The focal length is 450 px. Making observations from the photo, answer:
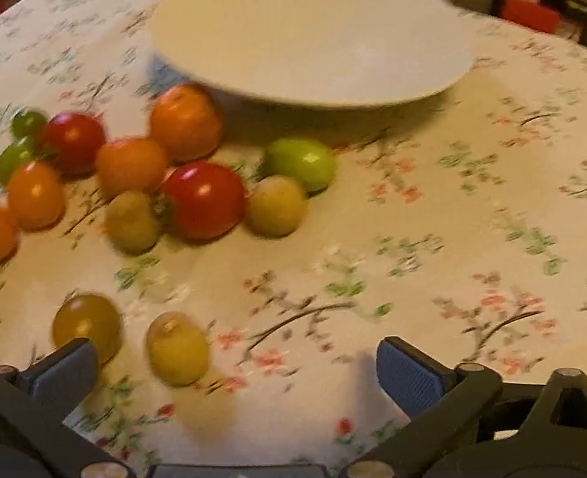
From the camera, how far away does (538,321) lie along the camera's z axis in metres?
0.177

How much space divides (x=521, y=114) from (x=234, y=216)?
206 mm

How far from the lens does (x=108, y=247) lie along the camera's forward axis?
0.207m

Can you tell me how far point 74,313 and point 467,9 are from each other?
3.972 feet

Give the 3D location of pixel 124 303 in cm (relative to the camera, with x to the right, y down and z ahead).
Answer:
(-7.4, 2.9, 18.8)

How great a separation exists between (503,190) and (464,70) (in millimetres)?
70

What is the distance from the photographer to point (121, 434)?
0.495 feet

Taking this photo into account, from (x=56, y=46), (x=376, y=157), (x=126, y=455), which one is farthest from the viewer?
(x=56, y=46)

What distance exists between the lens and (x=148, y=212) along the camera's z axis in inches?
7.75

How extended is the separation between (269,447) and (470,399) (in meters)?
0.094

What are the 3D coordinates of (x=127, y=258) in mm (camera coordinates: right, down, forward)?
(-78, 9, 203)

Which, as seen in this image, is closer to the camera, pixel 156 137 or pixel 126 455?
pixel 126 455

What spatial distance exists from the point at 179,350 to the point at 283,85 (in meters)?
0.181

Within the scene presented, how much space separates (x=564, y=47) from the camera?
330 millimetres

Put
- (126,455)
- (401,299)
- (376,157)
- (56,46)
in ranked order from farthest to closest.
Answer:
1. (56,46)
2. (376,157)
3. (401,299)
4. (126,455)

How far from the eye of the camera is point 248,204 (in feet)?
0.666

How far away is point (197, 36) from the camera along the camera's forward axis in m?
0.277

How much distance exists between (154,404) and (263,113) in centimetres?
17.7

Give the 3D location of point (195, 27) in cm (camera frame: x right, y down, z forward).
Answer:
(-6.4, -14.5, 28.1)

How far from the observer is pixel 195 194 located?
0.190 meters

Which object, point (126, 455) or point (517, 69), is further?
point (517, 69)

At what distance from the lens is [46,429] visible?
6.2 cm

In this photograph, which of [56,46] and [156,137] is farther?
[56,46]
